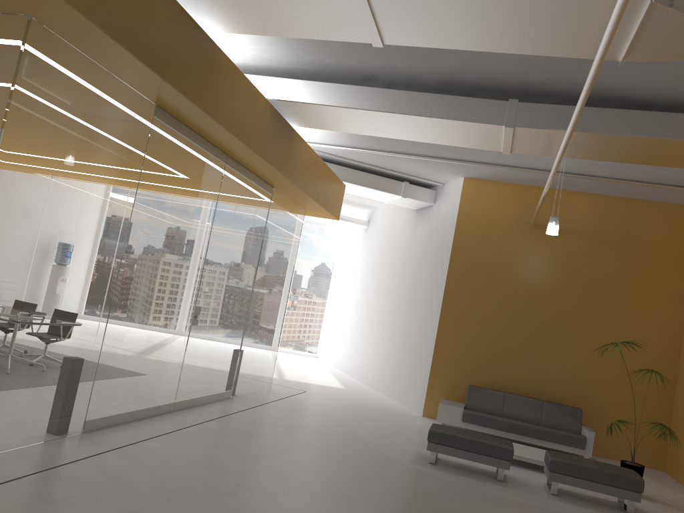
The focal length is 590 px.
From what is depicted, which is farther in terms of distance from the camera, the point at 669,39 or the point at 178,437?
the point at 178,437

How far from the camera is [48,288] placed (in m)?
4.92

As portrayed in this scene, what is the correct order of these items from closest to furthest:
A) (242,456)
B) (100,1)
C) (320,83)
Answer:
(100,1)
(242,456)
(320,83)

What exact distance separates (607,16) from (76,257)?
15.5 ft

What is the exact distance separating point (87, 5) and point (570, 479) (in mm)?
6653

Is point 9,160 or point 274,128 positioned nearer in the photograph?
point 9,160

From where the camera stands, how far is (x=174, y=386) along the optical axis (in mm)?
7261

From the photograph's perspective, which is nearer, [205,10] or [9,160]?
[9,160]

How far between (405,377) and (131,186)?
24.9 ft

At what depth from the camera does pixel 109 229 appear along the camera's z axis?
5.55 meters

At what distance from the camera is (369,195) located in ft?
41.3

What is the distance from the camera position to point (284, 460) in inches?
239

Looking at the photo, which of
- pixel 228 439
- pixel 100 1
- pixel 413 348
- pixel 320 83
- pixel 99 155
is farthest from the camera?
pixel 413 348

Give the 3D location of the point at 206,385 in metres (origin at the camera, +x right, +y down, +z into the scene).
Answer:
(-1.85, 1.76, 8.11)

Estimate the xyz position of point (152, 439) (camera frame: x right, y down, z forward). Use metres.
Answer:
(-1.89, 1.82, 5.92)

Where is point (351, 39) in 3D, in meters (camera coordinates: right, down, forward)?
(0.09, -2.03, 5.54)

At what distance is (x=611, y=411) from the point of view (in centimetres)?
1005

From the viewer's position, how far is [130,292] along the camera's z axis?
606 cm

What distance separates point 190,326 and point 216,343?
88 cm

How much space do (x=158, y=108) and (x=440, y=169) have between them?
6.16 meters

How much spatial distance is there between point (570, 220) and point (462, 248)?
1964 millimetres

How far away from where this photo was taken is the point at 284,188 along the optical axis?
9.15m

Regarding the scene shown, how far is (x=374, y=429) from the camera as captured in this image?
862 cm
